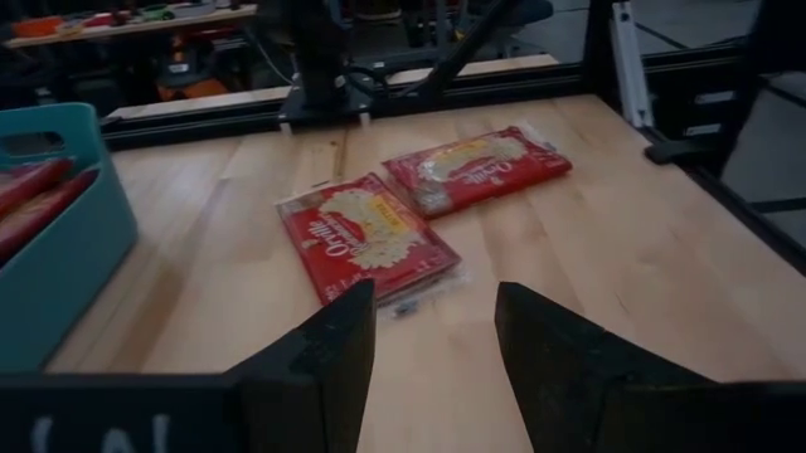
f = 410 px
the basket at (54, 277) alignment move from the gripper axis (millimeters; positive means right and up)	(-259, -73)
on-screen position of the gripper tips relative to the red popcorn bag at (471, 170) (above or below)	below
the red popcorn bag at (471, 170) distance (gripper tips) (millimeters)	302
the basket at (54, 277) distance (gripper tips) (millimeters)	312
